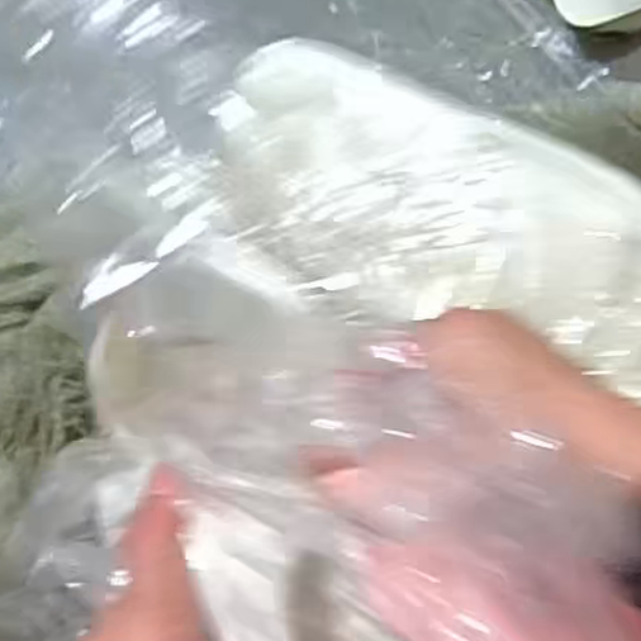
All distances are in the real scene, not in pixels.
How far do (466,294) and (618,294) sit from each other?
0.313 ft

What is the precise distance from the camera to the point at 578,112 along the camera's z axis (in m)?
0.659

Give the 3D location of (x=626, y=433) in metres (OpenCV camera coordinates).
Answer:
(0.103, 0.038, 0.295)

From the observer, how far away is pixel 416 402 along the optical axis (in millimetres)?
317

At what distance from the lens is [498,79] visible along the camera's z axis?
667 mm

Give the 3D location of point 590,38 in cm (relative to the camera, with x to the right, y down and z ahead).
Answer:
(35.3, -35.8, 120.2)

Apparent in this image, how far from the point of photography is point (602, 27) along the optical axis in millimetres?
1151

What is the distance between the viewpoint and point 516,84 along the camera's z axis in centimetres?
66.8

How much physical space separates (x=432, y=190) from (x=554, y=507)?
0.643 feet

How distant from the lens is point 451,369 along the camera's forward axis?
328mm

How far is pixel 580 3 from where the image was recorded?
3.795 ft

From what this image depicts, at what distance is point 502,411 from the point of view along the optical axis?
0.312m

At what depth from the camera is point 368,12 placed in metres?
1.222

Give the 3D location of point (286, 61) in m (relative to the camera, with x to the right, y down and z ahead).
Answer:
(-0.013, -0.122, 0.468)
